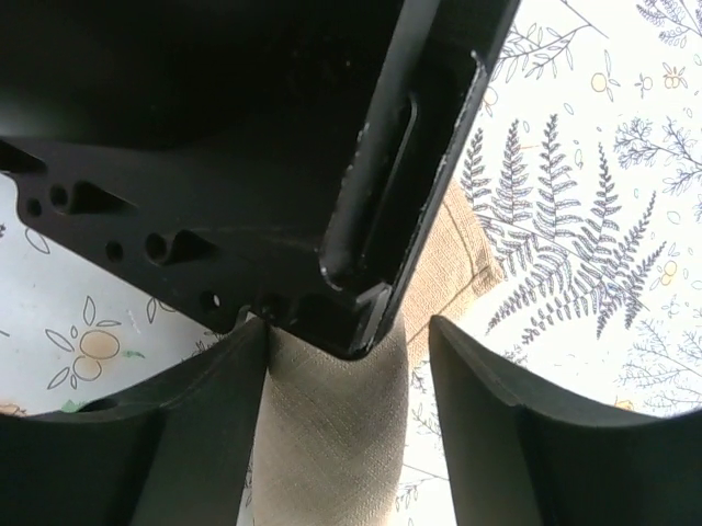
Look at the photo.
Question: In this photo, does the spot at (268, 412) lie less than 7 centimetres from the point the shot was taken from? (Y/N)
Answer: N

Question: I wonder if the spot at (326, 422) is further away from the camera than the spot at (648, 317). (Y/N)
Answer: N

Question: Depth reading at the spot at (578, 121)?
Answer: roughly 19.0 centimetres

Question: Tell me how far it is between the spot at (268, 412) and the spot at (625, 144).
Answer: roughly 19.7 centimetres

Question: What is the distance between the camera and the spot at (550, 364)?
Answer: roughly 21.4 centimetres

Question: Quick sanity check: the spot at (597, 282) more than 30 centimetres out from the camera? (Y/N)
Answer: N

Question: From the camera's point of view, is the spot at (625, 144) more than 50 centimetres away? (Y/N)
Answer: N

Question: Could you tell me how far apart the spot at (578, 121) and the spot at (326, 422) really are?
Answer: roughly 16.7 centimetres

